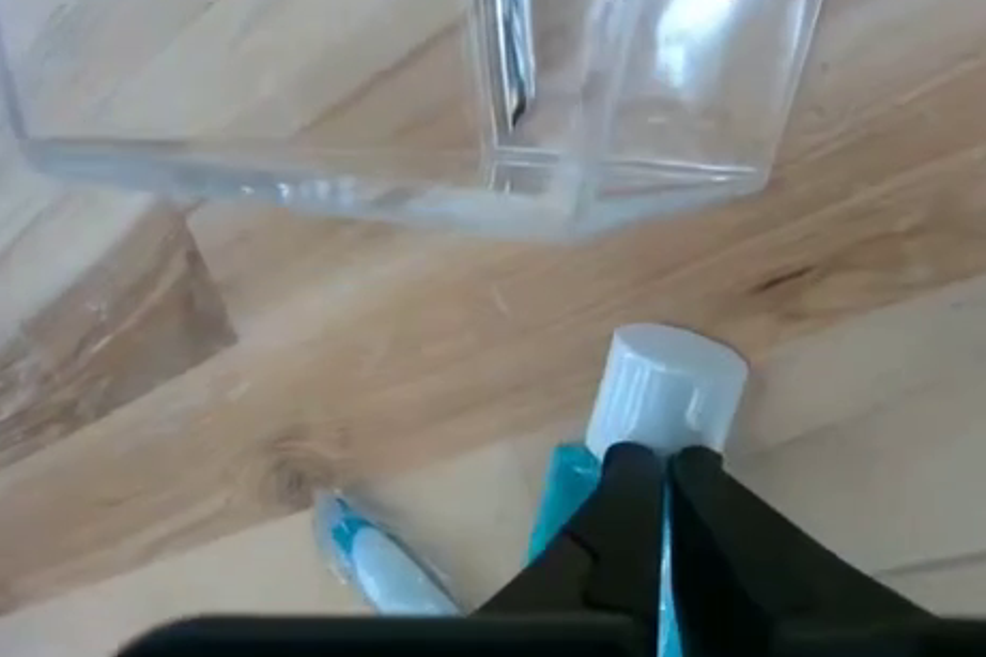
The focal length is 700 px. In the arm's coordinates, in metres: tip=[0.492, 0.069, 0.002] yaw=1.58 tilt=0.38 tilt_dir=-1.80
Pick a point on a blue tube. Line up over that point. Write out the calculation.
Blue tube: at (565, 489)
Going straight down, the gripper lands at: (680, 448)
Offset right in the picture: about -0.019 m
Offset up in the picture: about -0.009 m
Picture right, in the arm's axes = (cos(yaw), sin(yaw)) = (cos(1.58), sin(1.58)) = (-0.009, 1.000)
Picture up, in the arm's axes = (-sin(yaw), cos(yaw)) = (-1.000, -0.009)
Move = offset right * picture right + offset up * picture up = -0.019 * (-0.009, 1.000) + (-0.009) * (-1.000, -0.009) = (0.009, -0.019) m
New position = tip + move = (0.492, 0.069) + (0.009, -0.019) = (0.501, 0.050) m
Length of the move = sqrt(0.009^2 + (-0.019)^2) = 0.021 m
Lined up before moving (within 0.02 m)? 0.021 >= 0.02, so no
